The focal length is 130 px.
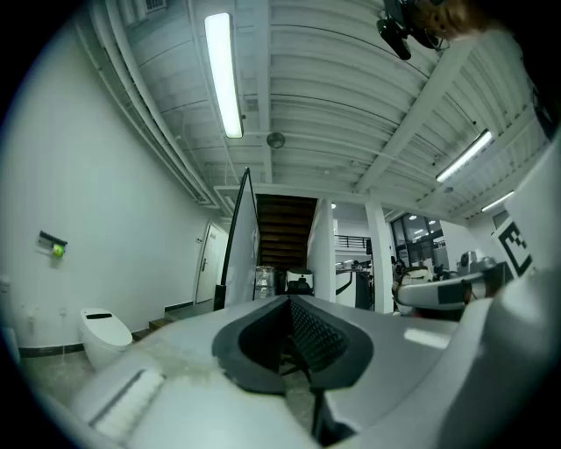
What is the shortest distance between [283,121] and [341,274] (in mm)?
2500

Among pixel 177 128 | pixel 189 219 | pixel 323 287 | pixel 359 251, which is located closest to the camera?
pixel 177 128

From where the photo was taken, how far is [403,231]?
5.58 m

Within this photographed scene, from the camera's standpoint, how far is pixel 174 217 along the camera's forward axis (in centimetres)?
198.3

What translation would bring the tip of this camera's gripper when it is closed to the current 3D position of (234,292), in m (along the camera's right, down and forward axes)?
(-0.228, 0.254, 0.445)

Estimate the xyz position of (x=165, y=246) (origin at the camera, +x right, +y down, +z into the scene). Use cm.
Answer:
(-194.2, 34.8, 177.0)

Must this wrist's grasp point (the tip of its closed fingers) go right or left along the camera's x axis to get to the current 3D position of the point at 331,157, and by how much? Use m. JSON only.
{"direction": "right", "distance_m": 0.728}

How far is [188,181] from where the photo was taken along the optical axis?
2079mm

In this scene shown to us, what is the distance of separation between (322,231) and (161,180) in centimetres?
292.0

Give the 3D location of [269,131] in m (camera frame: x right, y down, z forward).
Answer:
(-0.141, -1.068, 1.300)

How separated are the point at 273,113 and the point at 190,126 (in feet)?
3.74

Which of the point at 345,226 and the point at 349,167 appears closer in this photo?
the point at 349,167

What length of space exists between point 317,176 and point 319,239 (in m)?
1.22

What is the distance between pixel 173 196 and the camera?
1.92 meters

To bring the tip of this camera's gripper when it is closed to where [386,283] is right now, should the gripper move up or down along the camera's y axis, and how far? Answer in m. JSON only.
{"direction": "down", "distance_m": 0.836}

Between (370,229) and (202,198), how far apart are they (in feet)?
11.08

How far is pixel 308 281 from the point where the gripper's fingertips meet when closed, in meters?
2.66

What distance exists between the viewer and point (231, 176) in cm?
229.1

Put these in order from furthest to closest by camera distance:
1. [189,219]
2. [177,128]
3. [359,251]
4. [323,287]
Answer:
[359,251]
[189,219]
[323,287]
[177,128]

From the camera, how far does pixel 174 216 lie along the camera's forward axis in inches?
78.00

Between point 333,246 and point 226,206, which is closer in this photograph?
point 333,246

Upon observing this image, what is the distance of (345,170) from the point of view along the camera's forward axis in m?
1.97

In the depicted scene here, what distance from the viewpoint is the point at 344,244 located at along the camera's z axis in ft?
20.89

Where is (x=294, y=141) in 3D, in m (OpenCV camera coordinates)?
(0.160, -1.136, 1.602)

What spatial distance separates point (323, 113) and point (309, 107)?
0.584ft

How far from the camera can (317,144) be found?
5.257 ft
